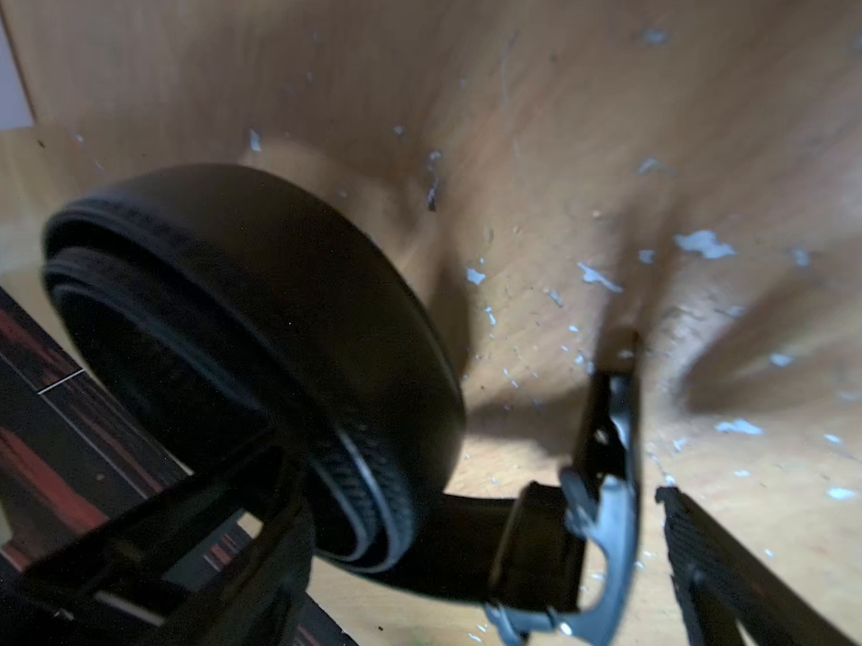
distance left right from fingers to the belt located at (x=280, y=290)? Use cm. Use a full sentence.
The side-to-side move that centers the gripper on the belt located at (x=280, y=290) is 3.8 cm to the left.

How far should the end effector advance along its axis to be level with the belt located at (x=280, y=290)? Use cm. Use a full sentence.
Along the tool axis, the belt located at (x=280, y=290) sits beyond the tool tip by 0.5 cm.

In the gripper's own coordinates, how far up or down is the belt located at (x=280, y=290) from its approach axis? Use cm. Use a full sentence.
Viewed through the wrist-mounted camera, the belt located at (x=280, y=290) is displaced vertically from the gripper's boresight by 5.6 cm up.

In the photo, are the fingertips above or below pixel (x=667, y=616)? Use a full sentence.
In the photo, the fingertips are above pixel (x=667, y=616).

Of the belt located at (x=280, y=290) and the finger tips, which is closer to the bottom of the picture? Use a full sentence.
The finger tips are nearer the bottom of the picture than the belt located at (x=280, y=290).

